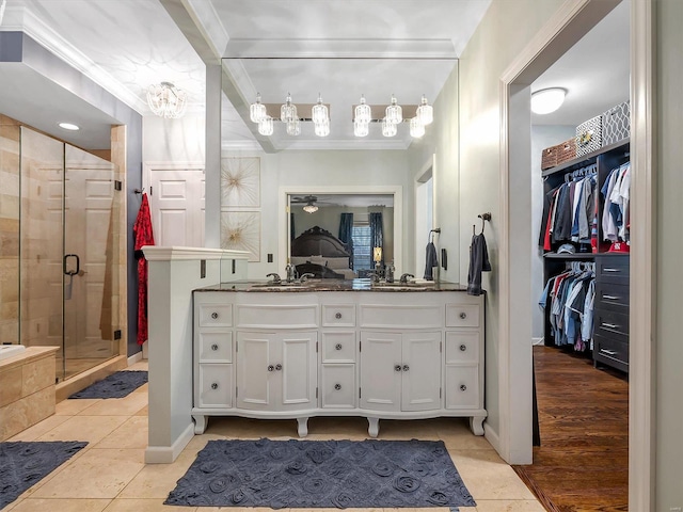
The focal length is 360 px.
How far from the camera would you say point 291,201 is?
2.85 m

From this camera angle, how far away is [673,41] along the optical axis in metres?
0.99

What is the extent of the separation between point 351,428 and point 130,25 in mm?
3208

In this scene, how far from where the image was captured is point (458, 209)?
8.95 feet

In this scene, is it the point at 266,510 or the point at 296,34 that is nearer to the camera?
the point at 266,510

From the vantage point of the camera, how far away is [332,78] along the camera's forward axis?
9.32 ft

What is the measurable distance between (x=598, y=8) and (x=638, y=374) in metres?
1.32

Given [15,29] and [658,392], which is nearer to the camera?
[658,392]

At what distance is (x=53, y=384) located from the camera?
101 inches

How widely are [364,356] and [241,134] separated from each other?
196 cm

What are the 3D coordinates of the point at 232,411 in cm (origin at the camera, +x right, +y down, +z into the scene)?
(-69, 98, 224)

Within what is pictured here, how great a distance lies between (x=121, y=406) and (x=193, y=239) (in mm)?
1865

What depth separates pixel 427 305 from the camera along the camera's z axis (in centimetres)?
226

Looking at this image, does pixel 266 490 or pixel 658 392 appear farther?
pixel 266 490

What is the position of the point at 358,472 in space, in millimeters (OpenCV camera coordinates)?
(86, 1121, 1851)

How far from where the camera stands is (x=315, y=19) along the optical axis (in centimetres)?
242

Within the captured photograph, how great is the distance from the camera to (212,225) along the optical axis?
2.85 metres

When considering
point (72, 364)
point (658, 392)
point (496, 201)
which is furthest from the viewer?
point (72, 364)

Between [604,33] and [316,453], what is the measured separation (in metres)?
3.46

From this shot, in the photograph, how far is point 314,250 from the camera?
9.31ft

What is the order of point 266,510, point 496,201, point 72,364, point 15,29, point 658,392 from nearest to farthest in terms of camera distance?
point 658,392
point 266,510
point 496,201
point 15,29
point 72,364

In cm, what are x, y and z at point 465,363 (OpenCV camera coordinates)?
(78, 68, 225)

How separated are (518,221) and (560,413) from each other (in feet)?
5.14
